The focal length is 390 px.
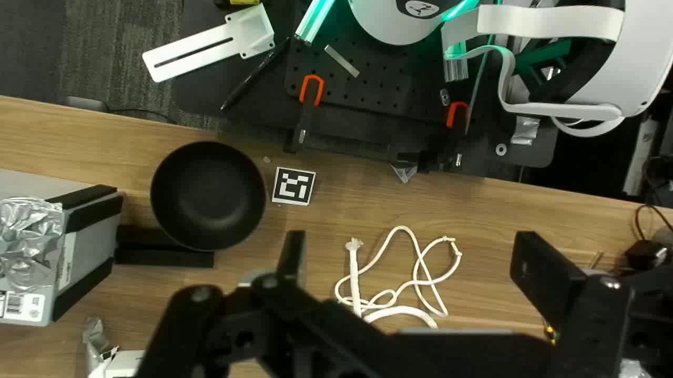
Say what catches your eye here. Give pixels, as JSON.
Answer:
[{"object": "thick rope", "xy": [355, 273]}, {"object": "thin cord", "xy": [415, 242]}]

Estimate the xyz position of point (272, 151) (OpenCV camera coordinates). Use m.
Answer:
(-0.114, -0.068, 0.667)

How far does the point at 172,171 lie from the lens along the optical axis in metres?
0.608

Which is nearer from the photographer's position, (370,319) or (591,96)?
(591,96)

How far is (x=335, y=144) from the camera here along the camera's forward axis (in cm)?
63.6

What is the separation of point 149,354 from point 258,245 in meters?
0.612

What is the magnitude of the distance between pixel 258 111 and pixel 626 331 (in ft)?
1.718

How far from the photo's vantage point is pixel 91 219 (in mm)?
515

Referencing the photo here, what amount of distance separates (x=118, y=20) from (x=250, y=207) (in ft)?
3.215

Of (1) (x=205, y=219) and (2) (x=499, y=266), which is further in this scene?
(2) (x=499, y=266)

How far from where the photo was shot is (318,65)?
0.550 m

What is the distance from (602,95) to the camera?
439 mm

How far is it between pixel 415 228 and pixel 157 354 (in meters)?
0.674

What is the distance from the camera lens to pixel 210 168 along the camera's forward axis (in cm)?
64.3

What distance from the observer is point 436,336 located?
9.6 centimetres

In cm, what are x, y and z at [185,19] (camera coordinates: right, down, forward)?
(-20.8, -23.4, 52.5)

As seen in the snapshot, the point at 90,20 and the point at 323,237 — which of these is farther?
the point at 90,20

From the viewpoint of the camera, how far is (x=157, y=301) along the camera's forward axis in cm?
66.9
